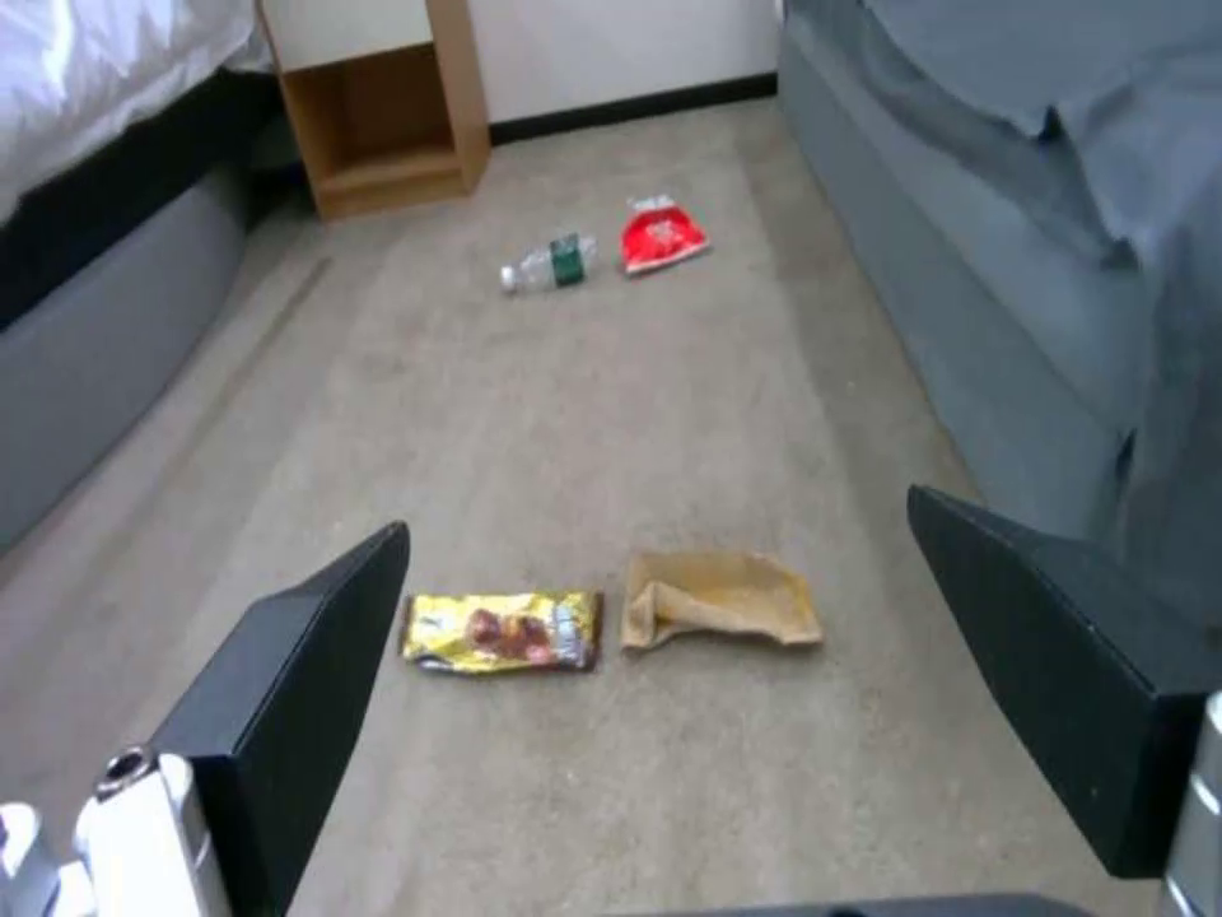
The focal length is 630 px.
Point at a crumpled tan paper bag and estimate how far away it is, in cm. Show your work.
Pixel: (719, 597)
Endpoints: (625, 600), (810, 596)
Size in the image = sqrt((810 - 625)^2 + (600 - 596)^2) = 185 px
True size: about 16.6 cm
Depth = focal length * true size / size in the image = 630 * 16.6 / 185 = 56.5 cm
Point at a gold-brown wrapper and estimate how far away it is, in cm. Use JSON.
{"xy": [502, 629], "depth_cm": 62.3}
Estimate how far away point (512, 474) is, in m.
0.808
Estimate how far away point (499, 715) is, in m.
0.574
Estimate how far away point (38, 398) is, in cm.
89.7
